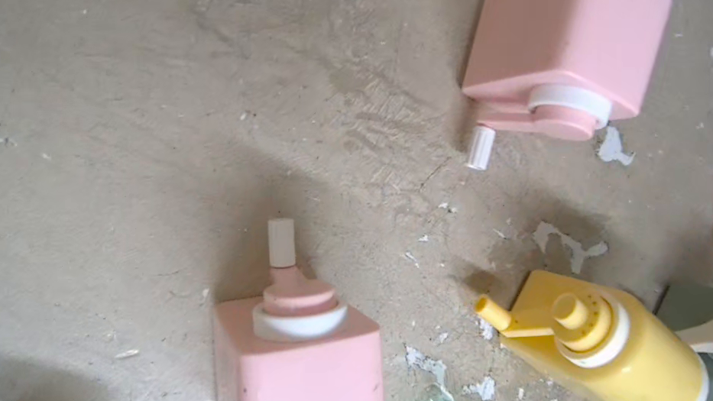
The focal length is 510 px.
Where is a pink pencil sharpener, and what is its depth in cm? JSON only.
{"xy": [568, 37], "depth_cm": 20.9}
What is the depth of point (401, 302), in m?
0.28
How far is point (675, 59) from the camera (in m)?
0.34
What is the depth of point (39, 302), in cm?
20.7
